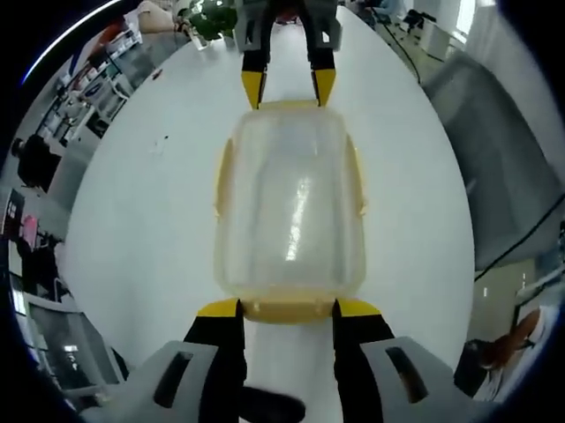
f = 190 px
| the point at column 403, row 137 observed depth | 25.2cm |
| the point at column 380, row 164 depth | 24.2cm |
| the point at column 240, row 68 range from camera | 39.5cm |
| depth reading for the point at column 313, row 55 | 12.5cm |
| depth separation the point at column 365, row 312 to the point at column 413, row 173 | 15.0cm |
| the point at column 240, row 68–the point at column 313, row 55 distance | 40.4cm |
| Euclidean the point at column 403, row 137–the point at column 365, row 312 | 29.1cm |
